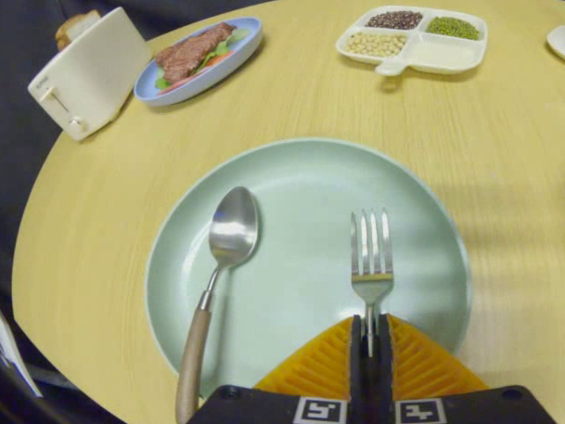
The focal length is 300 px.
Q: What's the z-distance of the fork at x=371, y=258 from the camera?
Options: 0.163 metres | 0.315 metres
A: 0.163 metres
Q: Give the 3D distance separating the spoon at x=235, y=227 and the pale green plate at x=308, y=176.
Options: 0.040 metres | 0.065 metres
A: 0.065 metres
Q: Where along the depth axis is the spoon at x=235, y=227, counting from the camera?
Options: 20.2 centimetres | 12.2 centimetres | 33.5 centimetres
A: 20.2 centimetres
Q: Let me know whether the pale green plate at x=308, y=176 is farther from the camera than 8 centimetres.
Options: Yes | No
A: Yes
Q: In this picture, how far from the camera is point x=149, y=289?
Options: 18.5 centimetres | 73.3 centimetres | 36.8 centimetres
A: 18.5 centimetres
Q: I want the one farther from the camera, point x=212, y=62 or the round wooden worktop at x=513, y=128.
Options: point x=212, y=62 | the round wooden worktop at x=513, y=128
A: point x=212, y=62
